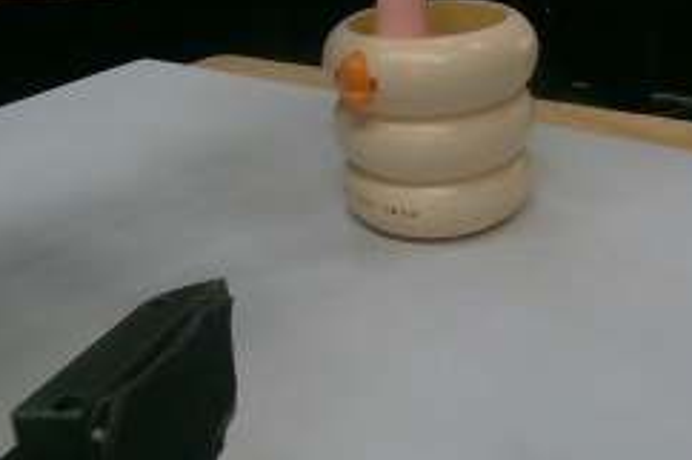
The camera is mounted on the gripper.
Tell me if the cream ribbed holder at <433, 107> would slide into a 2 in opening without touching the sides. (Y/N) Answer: N.
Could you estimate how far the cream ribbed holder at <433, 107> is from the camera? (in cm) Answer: 27.3 cm.
